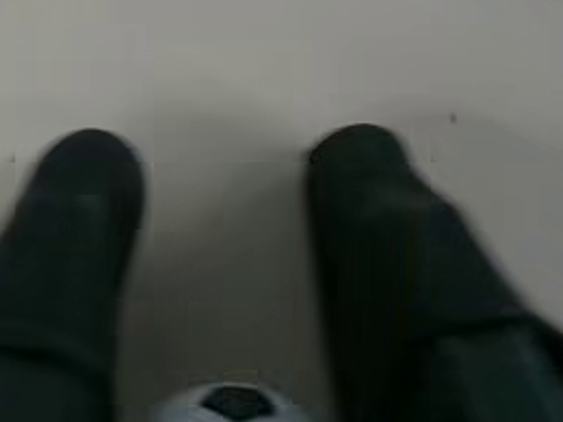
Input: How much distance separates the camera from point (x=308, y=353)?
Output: 0.09 meters, roughly.
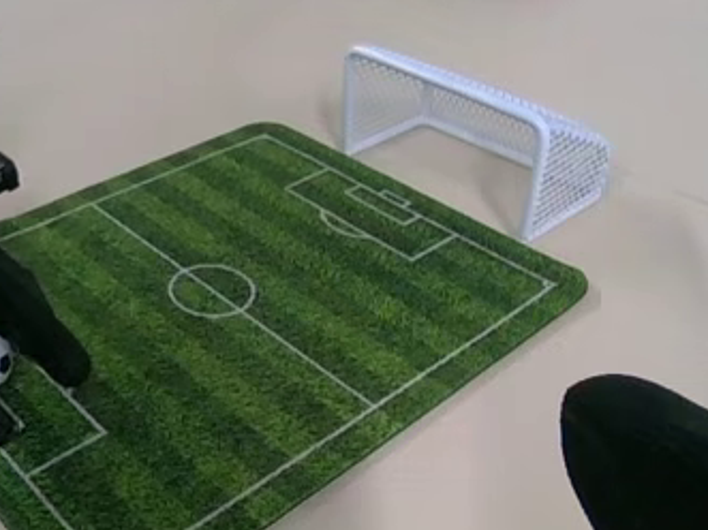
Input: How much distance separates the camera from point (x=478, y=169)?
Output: 0.42 meters, roughly.
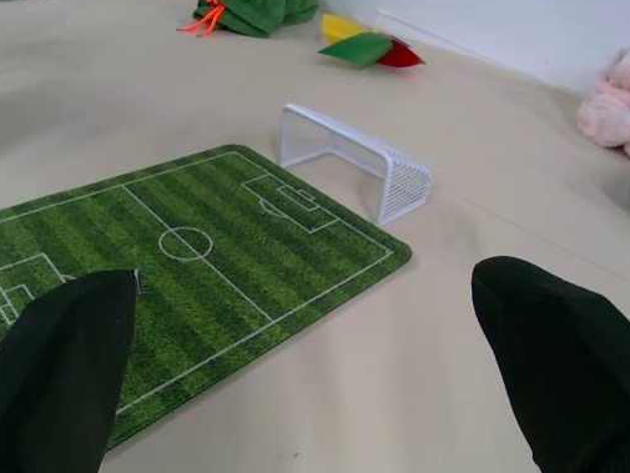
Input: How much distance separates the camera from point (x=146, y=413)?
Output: 0.21 meters, roughly.
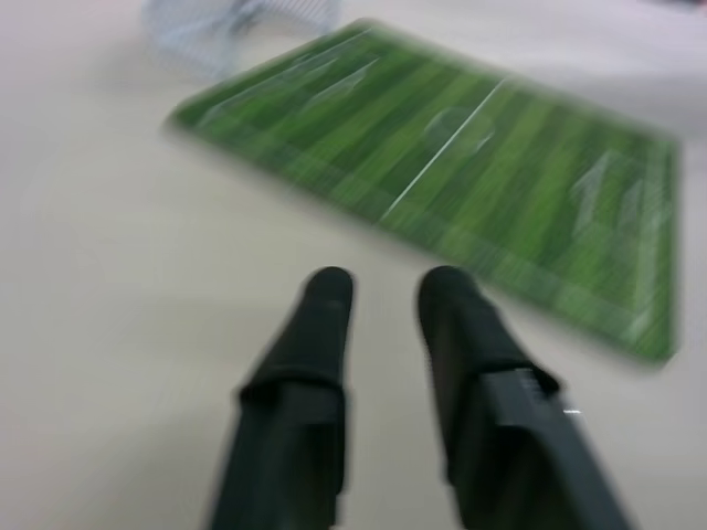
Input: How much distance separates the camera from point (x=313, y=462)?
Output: 0.06 meters, roughly.
